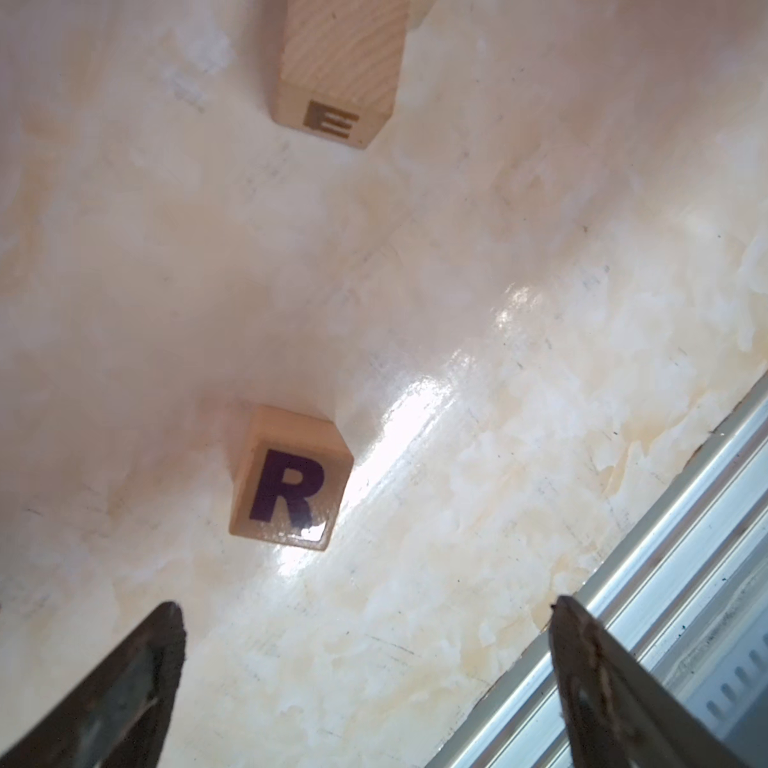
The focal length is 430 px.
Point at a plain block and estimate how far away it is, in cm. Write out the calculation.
Position in the image: (344, 38)
Endpoints: (281, 60), (399, 76)
Size in pixels = sqrt((399 - 281)^2 + (76 - 60)^2) = 119 px
True size ≈ 2.9 cm
Distance = focal length * true size / size in pixels = 430 * 2.9 / 119 = 10.5 cm
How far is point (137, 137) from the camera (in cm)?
12.3
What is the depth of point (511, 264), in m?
0.155
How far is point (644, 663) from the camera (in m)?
0.210
